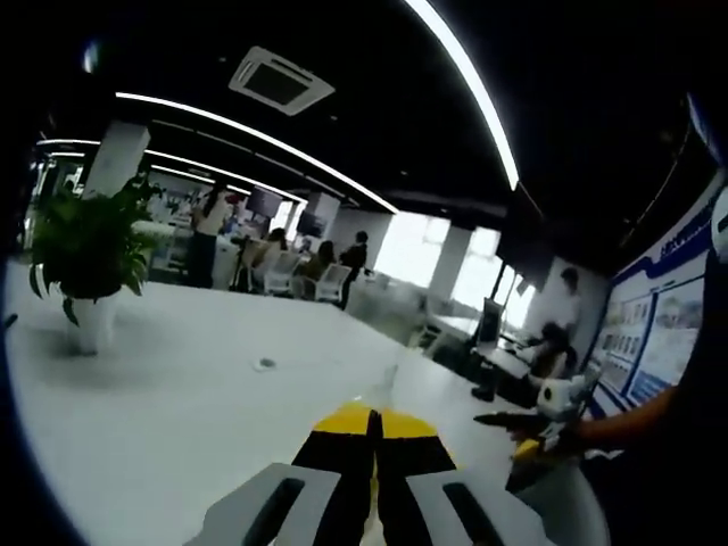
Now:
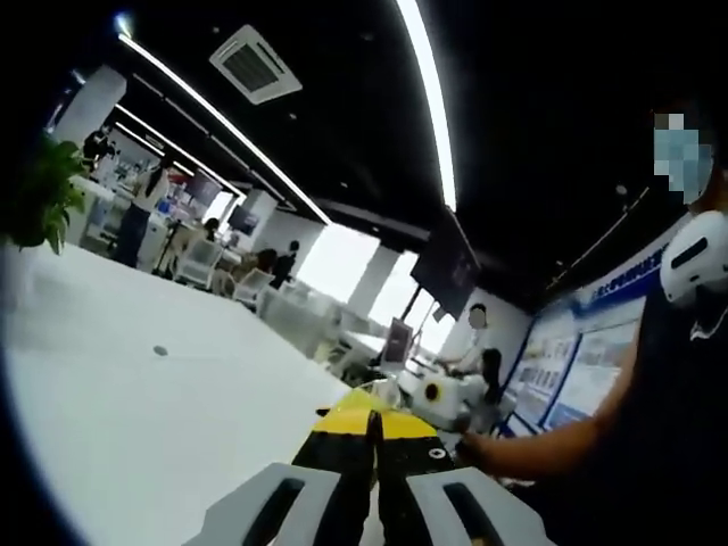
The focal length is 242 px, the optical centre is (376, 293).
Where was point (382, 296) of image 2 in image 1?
[462, 276]
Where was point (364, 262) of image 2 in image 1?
[438, 244]
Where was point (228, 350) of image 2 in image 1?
[331, 352]
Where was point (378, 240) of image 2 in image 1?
[448, 221]
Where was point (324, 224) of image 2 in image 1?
[392, 214]
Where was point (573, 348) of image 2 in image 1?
[651, 310]
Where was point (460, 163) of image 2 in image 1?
[511, 131]
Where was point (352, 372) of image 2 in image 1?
[441, 356]
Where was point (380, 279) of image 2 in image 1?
[457, 259]
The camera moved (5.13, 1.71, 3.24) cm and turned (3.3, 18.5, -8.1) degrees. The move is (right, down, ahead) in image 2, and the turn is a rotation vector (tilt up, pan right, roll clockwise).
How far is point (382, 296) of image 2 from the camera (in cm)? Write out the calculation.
Same point in image 1: (462, 276)
Lens distortion: small
Without the rotation = (462, 276) rotated by (-3.3, -18.5, 8.1) degrees = (381, 297)
Disparity in x = 381 − 382 = -1 px, too small to triangulate
Depth by eye ≈ 475.8 cm
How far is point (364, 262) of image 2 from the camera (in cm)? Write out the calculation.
Same point in image 1: (438, 244)
Lens distortion: small
Without the rotation = (438, 244) rotated by (-3.3, -18.5, 8.1) degrees = (364, 263)
Disparity in y = 263 − 262 = 1 px, too small to triangulate
Depth by eye ≈ 503.5 cm
